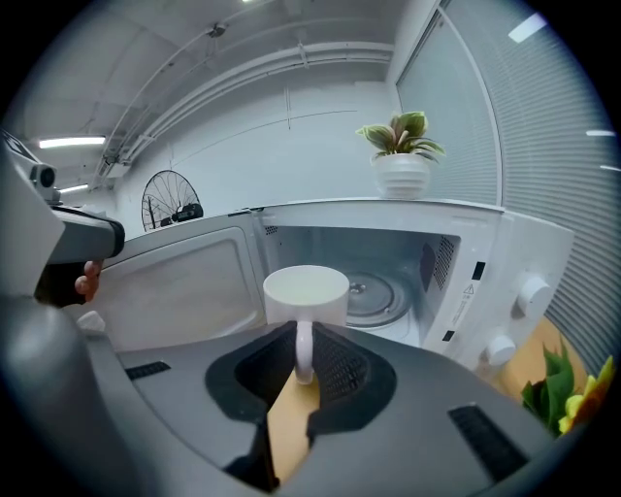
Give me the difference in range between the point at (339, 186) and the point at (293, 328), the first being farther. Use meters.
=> 1.581
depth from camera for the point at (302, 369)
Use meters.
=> 0.100
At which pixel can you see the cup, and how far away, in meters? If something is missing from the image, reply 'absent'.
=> (306, 292), 0.120 metres
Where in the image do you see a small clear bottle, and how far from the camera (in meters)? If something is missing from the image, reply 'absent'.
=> absent
